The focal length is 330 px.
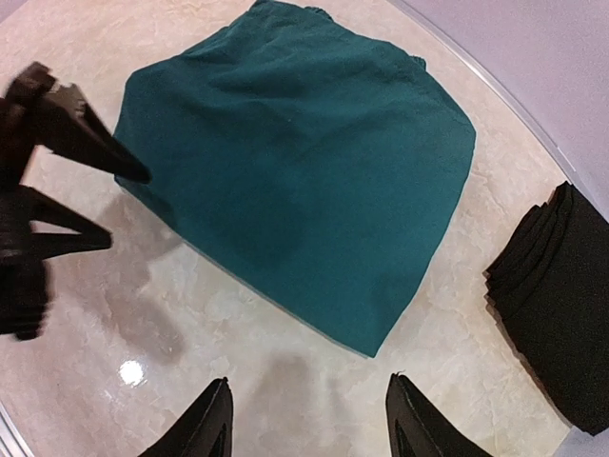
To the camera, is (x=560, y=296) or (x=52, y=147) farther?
(x=560, y=296)

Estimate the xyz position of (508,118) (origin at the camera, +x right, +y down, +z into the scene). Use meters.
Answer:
(0.251, -0.135, 0.333)

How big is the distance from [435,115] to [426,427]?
266 millimetres

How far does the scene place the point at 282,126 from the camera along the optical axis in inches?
10.15

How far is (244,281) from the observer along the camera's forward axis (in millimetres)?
254

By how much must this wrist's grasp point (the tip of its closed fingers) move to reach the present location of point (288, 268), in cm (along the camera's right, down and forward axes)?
(-1.4, -2.1, 15.5)

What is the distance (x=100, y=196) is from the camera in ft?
0.926

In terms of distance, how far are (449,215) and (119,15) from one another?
0.496 metres

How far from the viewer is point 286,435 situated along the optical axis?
0.242m

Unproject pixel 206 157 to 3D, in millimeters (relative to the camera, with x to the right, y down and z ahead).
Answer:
(-81, -57, 253)

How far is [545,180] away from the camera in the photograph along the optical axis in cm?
31.6

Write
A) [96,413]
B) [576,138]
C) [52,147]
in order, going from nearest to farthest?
[52,147] → [96,413] → [576,138]

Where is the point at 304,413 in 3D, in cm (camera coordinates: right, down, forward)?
(-0.1, 16.0, 24.8)

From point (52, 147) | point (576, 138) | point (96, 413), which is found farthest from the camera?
point (576, 138)

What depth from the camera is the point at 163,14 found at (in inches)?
13.55

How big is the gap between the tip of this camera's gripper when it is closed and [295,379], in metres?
0.179

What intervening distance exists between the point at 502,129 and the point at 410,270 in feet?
0.758

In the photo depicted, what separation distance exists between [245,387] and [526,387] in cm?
28.6

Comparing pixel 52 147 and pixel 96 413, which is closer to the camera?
pixel 52 147

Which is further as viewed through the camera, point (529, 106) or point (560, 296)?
point (529, 106)

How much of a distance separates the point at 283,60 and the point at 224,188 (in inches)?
4.87

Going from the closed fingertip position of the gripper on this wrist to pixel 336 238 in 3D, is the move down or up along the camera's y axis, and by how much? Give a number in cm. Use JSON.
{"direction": "up", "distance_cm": 4.4}

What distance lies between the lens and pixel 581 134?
30.2cm

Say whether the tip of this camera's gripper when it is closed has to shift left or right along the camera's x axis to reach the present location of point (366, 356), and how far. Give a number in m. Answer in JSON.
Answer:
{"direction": "right", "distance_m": 0.051}

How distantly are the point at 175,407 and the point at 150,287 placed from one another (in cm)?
11.2

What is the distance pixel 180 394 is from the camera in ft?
0.803

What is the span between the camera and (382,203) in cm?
25.3
